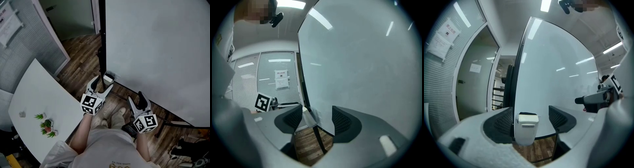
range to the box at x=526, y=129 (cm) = 10
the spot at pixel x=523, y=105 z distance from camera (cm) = 17
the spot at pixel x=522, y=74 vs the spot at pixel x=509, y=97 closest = spot at pixel x=509, y=97
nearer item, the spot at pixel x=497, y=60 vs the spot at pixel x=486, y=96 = spot at pixel x=486, y=96
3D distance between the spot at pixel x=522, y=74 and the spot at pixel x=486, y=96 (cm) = 160
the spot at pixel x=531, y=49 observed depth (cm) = 20
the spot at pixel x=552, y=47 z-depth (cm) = 22
